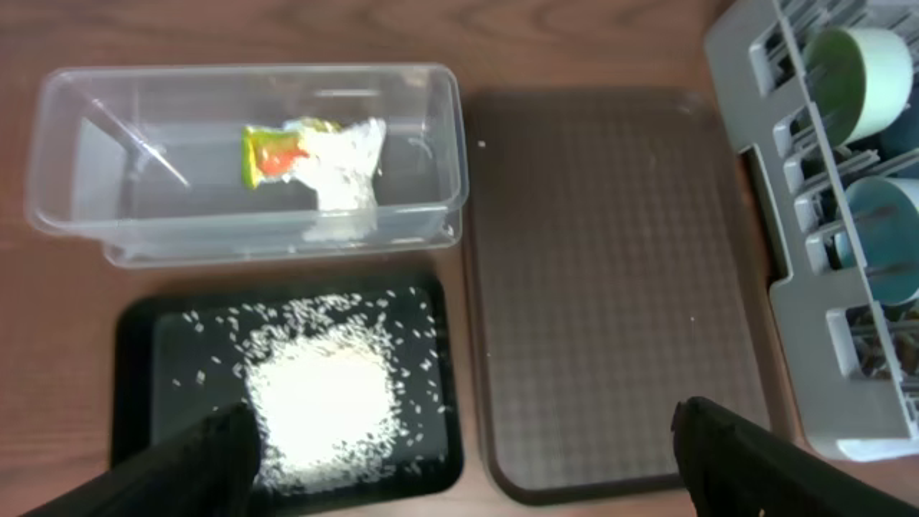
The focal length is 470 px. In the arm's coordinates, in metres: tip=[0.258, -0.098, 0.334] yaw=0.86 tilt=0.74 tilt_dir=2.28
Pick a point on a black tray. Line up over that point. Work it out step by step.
Black tray: at (161, 407)
Spot straight below the gripper: (412, 396)
Gap right in the image ≈ -0.213 m
Gap up in the image ≈ -0.010 m
Image right, in the arm's axes = (cos(yaw), sin(yaw)) = (cos(0.86), sin(0.86)) = (0.652, 0.758)
Image up, in the arm's axes = (-sin(yaw), cos(yaw)) = (-0.758, 0.652)
Move = gap right × image right + gap up × image up = -0.213 × (0.652, 0.758) + (-0.010) × (-0.758, 0.652) = (-0.131, -0.168) m
Target = tip + move = (0.258, -0.098) + (-0.131, -0.168) = (0.127, -0.266) m
Length of the move = √((-0.131)² + (-0.168)²) = 0.213 m
Lined up to begin with (within 0.02 m)? 0.213 ≥ 0.02, so no
